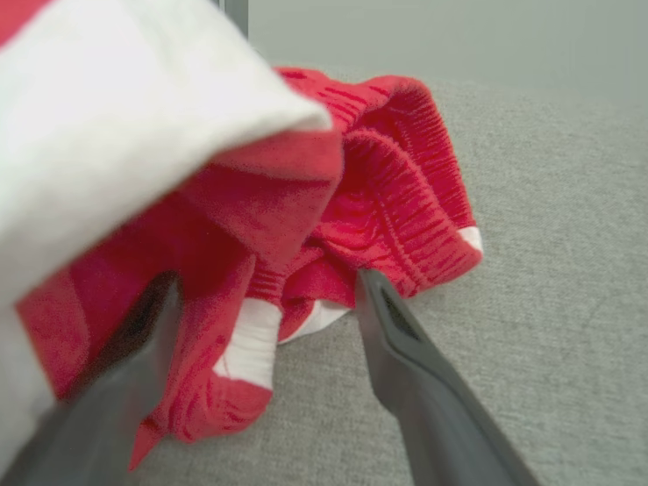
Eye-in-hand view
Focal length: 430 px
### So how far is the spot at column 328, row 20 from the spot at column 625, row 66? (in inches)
13.7 in

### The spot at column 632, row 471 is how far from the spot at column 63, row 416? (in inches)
5.6 in

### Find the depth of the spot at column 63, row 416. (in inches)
2.4 in

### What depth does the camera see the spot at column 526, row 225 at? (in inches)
7.3 in

